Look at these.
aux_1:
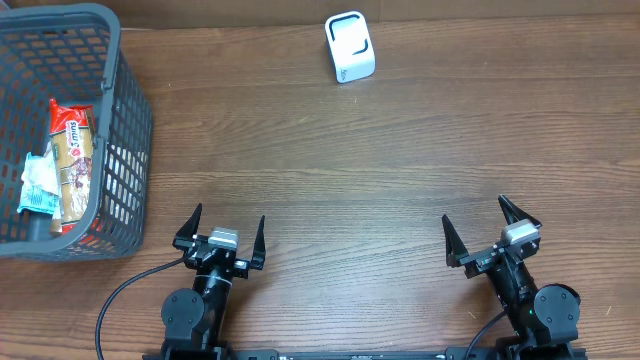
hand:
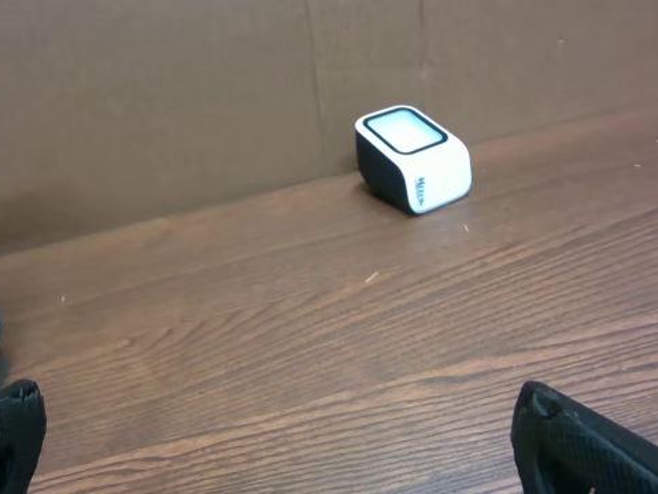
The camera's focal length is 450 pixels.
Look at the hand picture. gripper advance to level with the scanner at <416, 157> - 40.1 centimeters
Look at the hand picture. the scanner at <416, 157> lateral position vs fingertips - right by 15.3 centimeters
